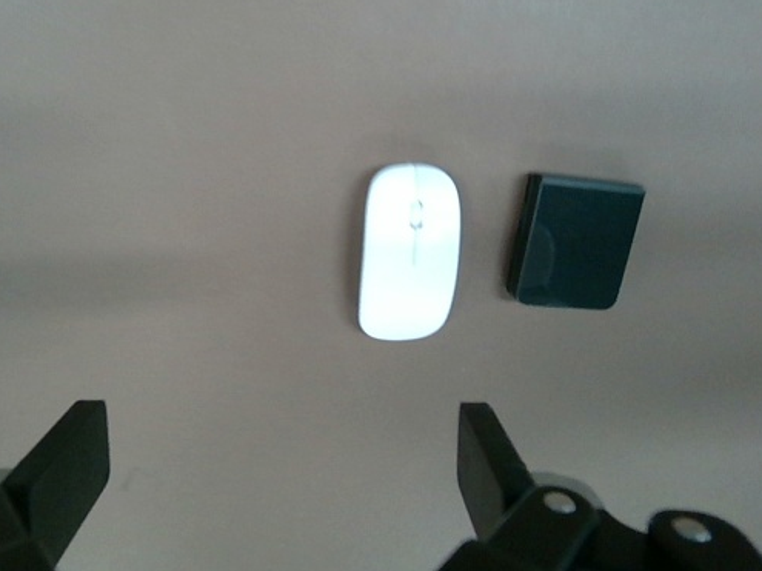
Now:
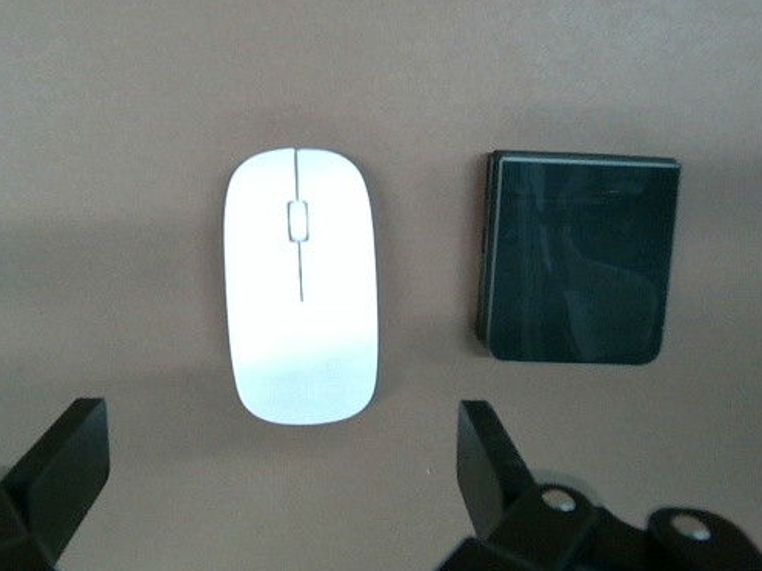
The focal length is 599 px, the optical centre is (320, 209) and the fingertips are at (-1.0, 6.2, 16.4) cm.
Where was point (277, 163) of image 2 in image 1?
[406, 177]
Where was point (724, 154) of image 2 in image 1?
[669, 184]
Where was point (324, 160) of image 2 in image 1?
[433, 175]
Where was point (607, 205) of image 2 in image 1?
[599, 216]
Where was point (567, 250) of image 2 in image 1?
[571, 242]
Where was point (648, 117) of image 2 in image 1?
[628, 157]
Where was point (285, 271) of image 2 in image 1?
[405, 247]
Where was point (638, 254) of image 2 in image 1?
[611, 247]
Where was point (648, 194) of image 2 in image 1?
[624, 210]
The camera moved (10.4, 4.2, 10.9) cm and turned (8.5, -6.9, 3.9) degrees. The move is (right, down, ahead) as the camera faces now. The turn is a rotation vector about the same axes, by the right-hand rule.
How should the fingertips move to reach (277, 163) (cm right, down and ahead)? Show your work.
Match in image 1: (406, 177)
Lens distortion: small
Corrected for the turn = (406, 177) rotated by (-8.5, 6.9, -3.9) degrees = (482, 258)
Shift in x = 482 - 277 = 205 px
Pixels from centre = 482 - 320 = 162 px
Depth = (focal length * move right - pixels from centre * move ahead) / shift = (599 * 10.4 - 162 * 10.9) / 205 = (6229.6 - 1765.8) / 205 = 4463.8 / 205 = 21.8 cm
Right of the camera = (x - centre x) * depth / focal length = (277 - 320) * 21.8 / 599 = -1.6 cm
Down from the camera = (y - centre y) * depth / focal length = (163 - 209) * 21.8 / 599 = -1.7 cm
Offset = (right, down, depth) - fingertips = (-1.6, -1.7, 21.8) - (-1.0, 6.2, 16.4) = (-0.6, -7.9, 5.4) cm
Between the fingers? no
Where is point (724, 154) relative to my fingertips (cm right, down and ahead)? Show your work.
Match in image 1: (669, 184)
Lens distortion: small
Corrected for the turn = (669, 184) rotated by (-8.5, 6.9, -3.9) degrees = (775, 246)
Shift in y = 246 - 154 = 92 px
Pixels from centre = 246 - 209 = 37 px
Depth = (focal length * move down - pixels from centre * move ahead) / shift = (599 * 4.2 - 37 * 10.9) / 92 = (2515.8 - 403.3) / 92 = 2112.5 / 92 = 23.0 cm
Right of the camera: about 15.7 cm
Down from the camera: about -2.1 cm
Offset = (right, down, depth) - fingertips = (15.7, -2.1, 23.0) - (-1.0, 6.2, 16.4) = (16.7, -8.3, 6.6) cm
Between the fingers? no
